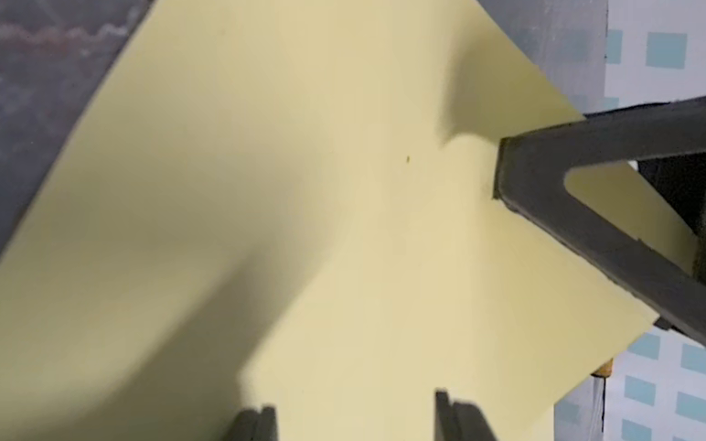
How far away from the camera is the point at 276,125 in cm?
9.6

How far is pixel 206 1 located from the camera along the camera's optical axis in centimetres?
7.7

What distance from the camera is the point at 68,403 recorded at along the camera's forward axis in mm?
71

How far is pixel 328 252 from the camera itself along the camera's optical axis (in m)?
0.117

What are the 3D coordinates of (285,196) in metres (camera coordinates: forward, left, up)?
(0.101, 0.011, 0.005)

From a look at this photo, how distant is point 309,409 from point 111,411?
50mm

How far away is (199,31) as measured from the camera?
7.7 cm

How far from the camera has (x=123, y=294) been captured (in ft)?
0.244

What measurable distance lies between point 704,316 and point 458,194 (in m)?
0.064

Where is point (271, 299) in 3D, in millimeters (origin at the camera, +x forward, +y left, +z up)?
(103, 13, -11)

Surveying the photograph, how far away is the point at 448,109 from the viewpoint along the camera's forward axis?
0.156 meters

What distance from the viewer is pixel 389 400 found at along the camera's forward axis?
15.2 cm

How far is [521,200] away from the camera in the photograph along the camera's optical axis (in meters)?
0.161

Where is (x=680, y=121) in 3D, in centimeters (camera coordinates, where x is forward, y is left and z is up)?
(14.8, -7.9, 2.4)
